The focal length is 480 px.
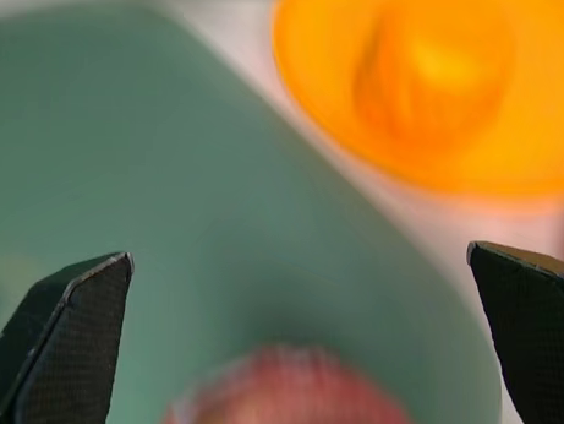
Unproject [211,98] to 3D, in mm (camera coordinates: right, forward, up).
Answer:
(-36, 247, 57)

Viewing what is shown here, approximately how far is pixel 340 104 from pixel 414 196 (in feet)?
0.200

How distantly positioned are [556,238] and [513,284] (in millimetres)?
156

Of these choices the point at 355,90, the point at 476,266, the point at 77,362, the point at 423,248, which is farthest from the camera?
the point at 355,90

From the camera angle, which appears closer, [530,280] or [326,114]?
[530,280]

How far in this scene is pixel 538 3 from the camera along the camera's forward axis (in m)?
0.300

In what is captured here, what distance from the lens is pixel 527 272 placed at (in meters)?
0.083

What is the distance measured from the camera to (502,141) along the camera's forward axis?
24.3 centimetres

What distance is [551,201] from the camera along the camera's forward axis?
0.745 feet

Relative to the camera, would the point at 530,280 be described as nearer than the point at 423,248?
Yes

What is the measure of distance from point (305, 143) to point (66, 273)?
0.567ft

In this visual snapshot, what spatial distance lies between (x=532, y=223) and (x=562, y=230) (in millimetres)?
13

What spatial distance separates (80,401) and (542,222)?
216 millimetres

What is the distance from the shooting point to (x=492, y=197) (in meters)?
0.220

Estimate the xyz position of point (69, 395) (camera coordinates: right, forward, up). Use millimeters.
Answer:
(-30, 66, -26)

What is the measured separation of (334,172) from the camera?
231 mm

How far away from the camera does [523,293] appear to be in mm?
84

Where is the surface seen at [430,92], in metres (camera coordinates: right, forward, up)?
(0.063, 0.212, 0.051)

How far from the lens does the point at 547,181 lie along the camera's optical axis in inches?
8.93

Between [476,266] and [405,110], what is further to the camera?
[405,110]

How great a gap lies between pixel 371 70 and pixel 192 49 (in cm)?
10.0

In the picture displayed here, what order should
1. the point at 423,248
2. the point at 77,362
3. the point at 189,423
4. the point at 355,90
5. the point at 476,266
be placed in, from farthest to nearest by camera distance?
the point at 355,90
the point at 423,248
the point at 189,423
the point at 476,266
the point at 77,362

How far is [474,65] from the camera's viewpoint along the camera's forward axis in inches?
8.31
